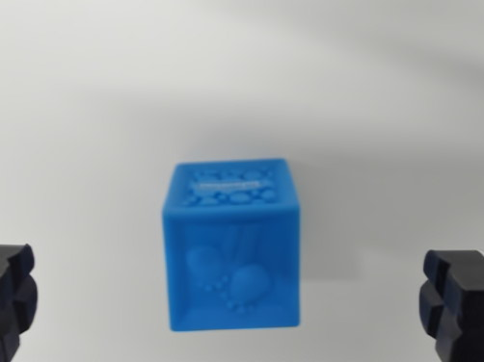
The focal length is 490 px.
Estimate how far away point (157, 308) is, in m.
0.252
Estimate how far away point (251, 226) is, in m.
0.181
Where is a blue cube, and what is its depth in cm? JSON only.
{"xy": [229, 212], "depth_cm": 18.0}
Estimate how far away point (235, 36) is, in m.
0.213
